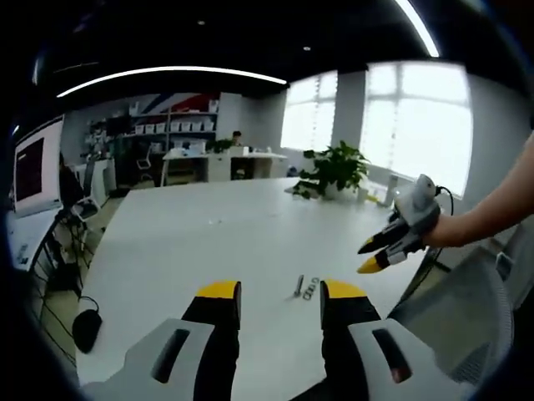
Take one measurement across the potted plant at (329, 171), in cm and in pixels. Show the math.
Actual span ~ 28.7 cm
Edge pixels: (323, 151), (336, 195)
Apparent span = sqrt((336 - 323)**2 + (195 - 151)**2) = 46 px
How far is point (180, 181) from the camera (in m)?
3.629
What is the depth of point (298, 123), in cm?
370.8
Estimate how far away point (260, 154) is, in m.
3.300
